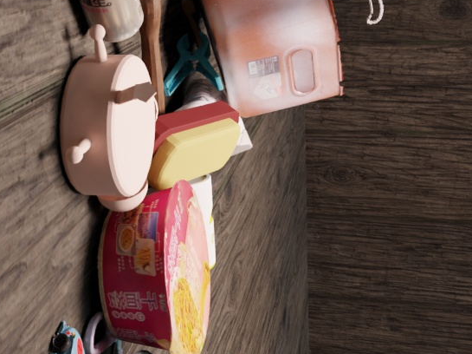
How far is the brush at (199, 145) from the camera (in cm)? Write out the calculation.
Edge pixels: (154, 145), (237, 145)
Real size across the line of sight ≈ 9.3 cm
Apparent size = 237 - 154 = 83 px
Focal length ≈ 790 px
Depth = focal length · real size / apparent size = 790 · 9.3 / 83 = 88.5 cm
